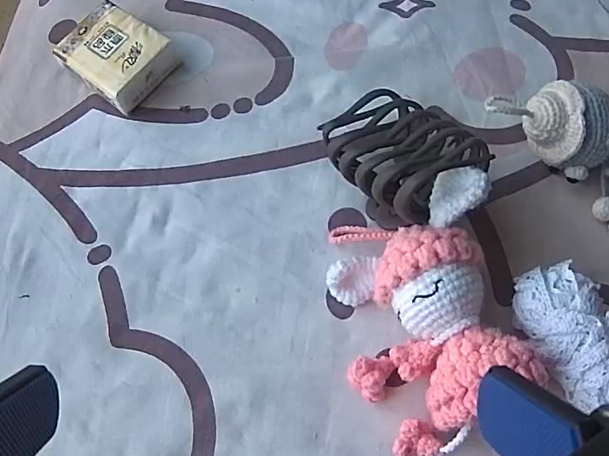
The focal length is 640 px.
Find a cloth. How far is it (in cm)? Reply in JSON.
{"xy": [183, 242], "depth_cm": 35.9}
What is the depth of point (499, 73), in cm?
37.9
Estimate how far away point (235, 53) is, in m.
0.408
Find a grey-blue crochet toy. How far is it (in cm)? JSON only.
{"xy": [571, 122], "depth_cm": 30.8}
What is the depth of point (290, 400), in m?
0.316
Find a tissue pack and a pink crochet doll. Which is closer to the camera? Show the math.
Tissue pack: pixel (117, 54), depth ≈ 39.2 cm
Pink crochet doll: pixel (428, 318), depth ≈ 28.5 cm
Depths: 28.5 < 39.2
Closer to the camera: pink crochet doll
